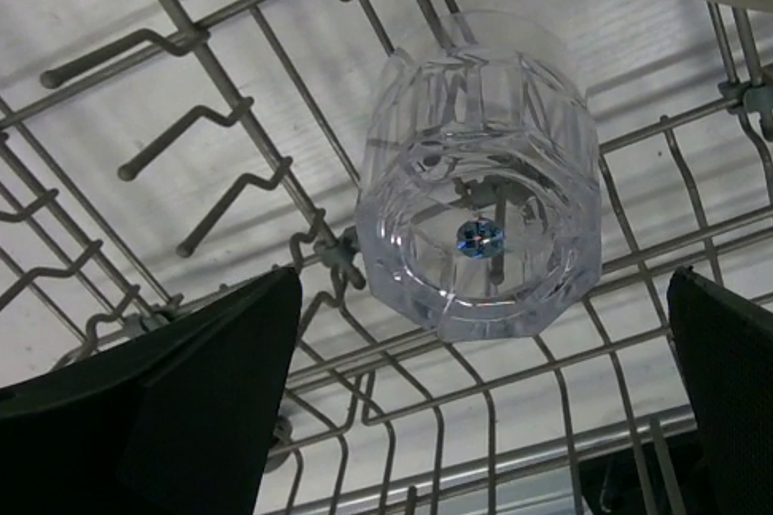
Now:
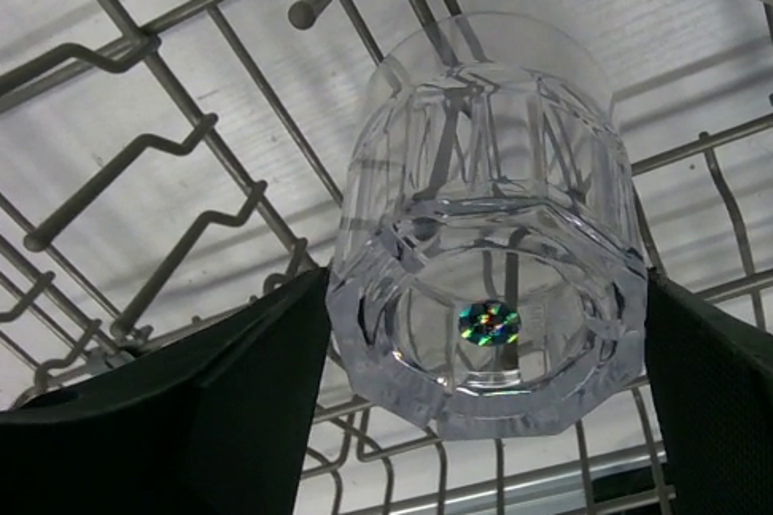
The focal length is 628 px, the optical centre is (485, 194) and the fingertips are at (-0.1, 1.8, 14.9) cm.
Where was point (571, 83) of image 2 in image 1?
[547, 62]
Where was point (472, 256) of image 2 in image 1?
[469, 183]
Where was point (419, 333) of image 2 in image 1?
[426, 244]
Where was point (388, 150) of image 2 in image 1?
[398, 116]
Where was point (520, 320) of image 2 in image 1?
[506, 238]
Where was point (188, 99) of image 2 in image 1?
[230, 84]
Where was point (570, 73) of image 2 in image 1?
[546, 55]
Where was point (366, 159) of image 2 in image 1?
[379, 134]
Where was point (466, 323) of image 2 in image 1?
[462, 238]
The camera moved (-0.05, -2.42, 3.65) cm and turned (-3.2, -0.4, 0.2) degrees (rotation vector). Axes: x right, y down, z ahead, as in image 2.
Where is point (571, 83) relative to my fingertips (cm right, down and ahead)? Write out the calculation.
In image 1: (547, 62)
Lens distortion: small
With the camera's turn undone = (547, 62) rotated by (3.2, 0.4, -0.2) degrees = (552, 25)
Disparity in y = 25 - 83 = -58 px
Pixels from centre = 25 - 194 = -169 px
Depth = (focal length * move down - pixels from centre * move ahead) / disparity = (628 * (-2.42) - (-169) * 3.65) / (-58) = (-1519.76 - (-616.85)) / (-58) = -902.91 / (-58) = 15.6 cm
Right of the camera = (x - centre x) * depth / focal length = (571 - 485) * 15.6 / 628 = 2.1 cm
Down from the camera = (y - centre y) * depth / focal length = (83 - 194) * 15.6 / 628 = -2.8 cm
From the fingertips = (right, down, depth) - fingertips = (2.1, -2.8, 15.6) - (-0.1, 1.8, 14.9) = (2.2, -4.6, 0.7) cm
Between the fingers? no
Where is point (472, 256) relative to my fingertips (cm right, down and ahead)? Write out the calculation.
In image 1: (469, 183)
Lens distortion: small
With the camera's turn undone = (469, 183) rotated by (3.2, 0.4, -0.2) degrees = (473, 148)
Disparity in y = 148 - 256 = -108 px
Pixels from centre = 148 - 194 = -46 px
Depth = (focal length * move down - pixels from centre * move ahead) / disparity = (628 * (-2.42) - (-46) * 3.65) / (-108) = (-1519.76 - (-167.9)) / (-108) = -1351.86 / (-108) = 12.5 cm
Right of the camera = (x - centre x) * depth / focal length = (472 - 485) * 12.5 / 628 = -0.3 cm
Down from the camera = (y - centre y) * depth / focal length = (256 - 194) * 12.5 / 628 = 1.2 cm
From the fingertips = (right, down, depth) - fingertips = (-0.3, 1.2, 12.5) - (-0.1, 1.8, 14.9) = (-0.2, -0.6, -2.4) cm
Between the fingers? no
